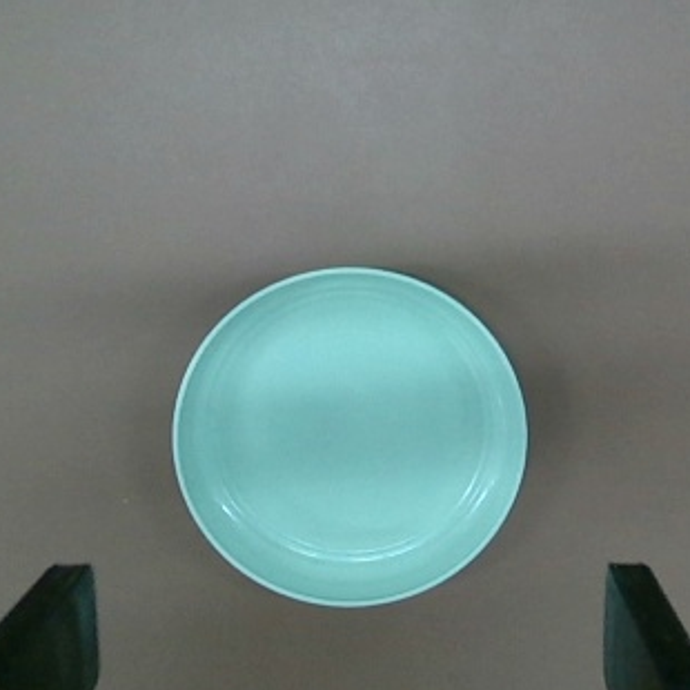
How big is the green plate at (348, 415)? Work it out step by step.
True span: about 19.7 cm
Edge pixels: (174, 437), (526, 437)
Span in the image = 526 - 174 = 352 px
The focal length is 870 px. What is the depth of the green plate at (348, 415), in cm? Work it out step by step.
Distance = focal length * true span / span in the image = 870 * 19.7 / 352 = 48.7 cm
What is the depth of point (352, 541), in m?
0.509
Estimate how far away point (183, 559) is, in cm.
51.5
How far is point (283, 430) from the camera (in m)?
0.502
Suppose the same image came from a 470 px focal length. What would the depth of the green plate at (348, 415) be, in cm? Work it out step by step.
Distance = focal length * true span / span in the image = 470 * 19.7 / 352 = 26.3 cm
